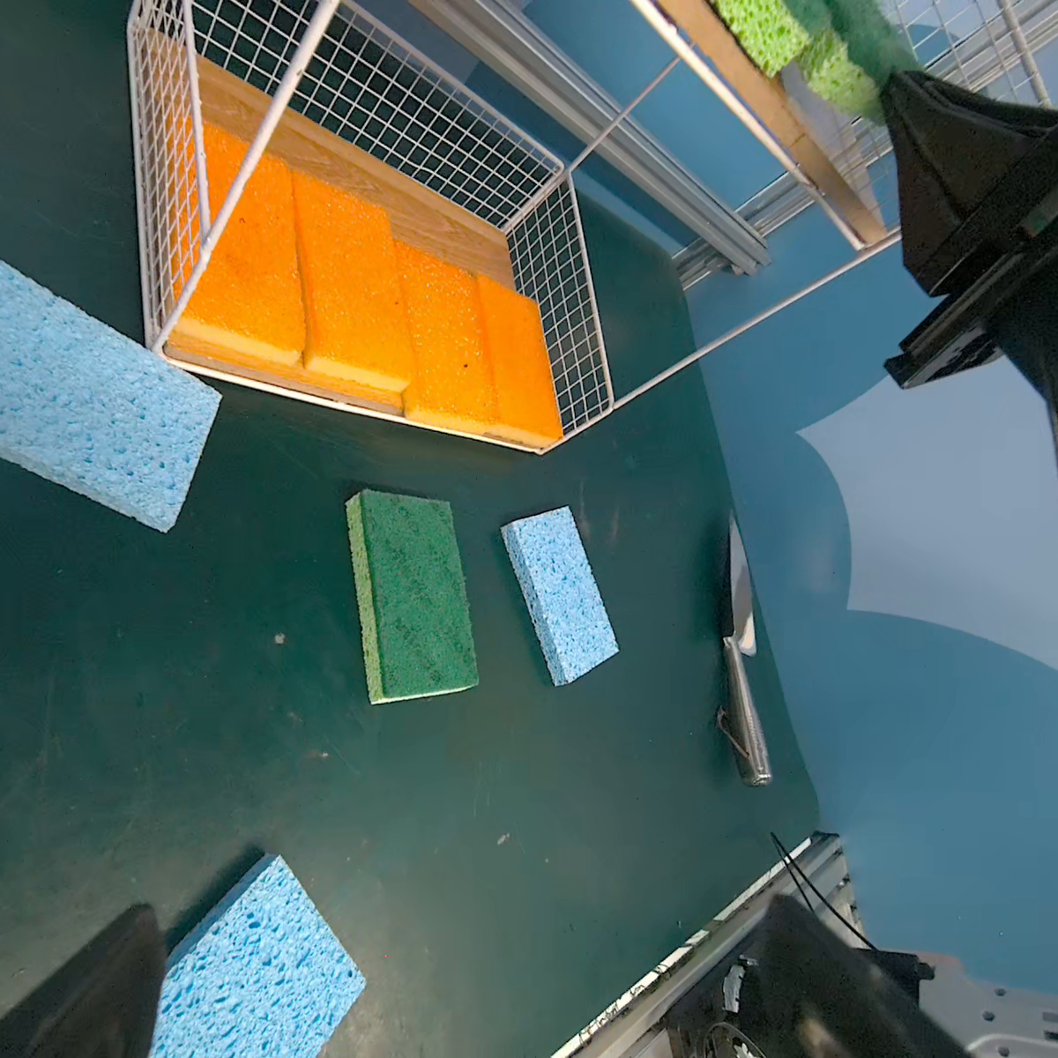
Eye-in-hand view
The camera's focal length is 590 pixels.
Distance of the green sponge seen at (412,589) from the lens? -> Looks like 34.8 centimetres.
What's the overall length of the green sponge seen at (412,589)? -> 11.1 centimetres end to end.
